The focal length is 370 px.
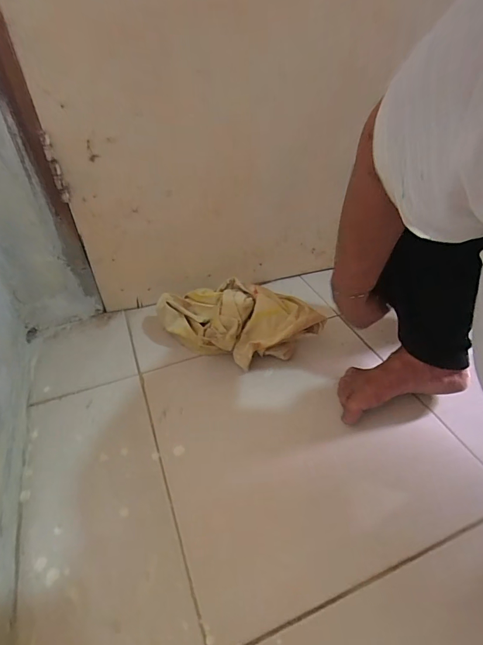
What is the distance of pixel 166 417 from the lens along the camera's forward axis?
0.579m

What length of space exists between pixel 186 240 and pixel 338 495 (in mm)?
526

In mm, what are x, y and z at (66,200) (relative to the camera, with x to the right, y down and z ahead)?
(-294, -206, 621)

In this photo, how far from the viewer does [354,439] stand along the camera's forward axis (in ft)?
1.763

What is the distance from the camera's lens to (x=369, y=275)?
0.503m

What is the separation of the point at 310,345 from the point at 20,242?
0.552 meters

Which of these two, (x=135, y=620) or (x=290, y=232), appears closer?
(x=135, y=620)

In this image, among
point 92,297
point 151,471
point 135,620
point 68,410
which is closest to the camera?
point 135,620

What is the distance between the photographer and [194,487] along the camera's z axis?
0.480 meters

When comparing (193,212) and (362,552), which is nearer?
(362,552)

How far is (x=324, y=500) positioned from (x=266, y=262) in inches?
20.05

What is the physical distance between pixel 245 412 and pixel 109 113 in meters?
0.502

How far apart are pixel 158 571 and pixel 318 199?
0.670 metres

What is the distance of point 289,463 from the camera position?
515mm

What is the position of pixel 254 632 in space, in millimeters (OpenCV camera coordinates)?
(13, 313, 373)

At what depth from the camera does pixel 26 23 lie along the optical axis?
1.578 feet

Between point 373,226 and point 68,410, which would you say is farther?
point 68,410

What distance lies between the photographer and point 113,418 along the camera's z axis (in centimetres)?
57.4

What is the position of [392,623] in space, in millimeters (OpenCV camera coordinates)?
(153, 305, 373)

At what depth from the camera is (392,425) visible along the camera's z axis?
1.805ft

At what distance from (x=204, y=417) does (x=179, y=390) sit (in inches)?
2.80

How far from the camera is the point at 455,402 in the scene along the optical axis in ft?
1.833

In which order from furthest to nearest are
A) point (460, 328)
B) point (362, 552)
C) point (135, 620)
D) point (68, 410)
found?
point (460, 328), point (68, 410), point (362, 552), point (135, 620)
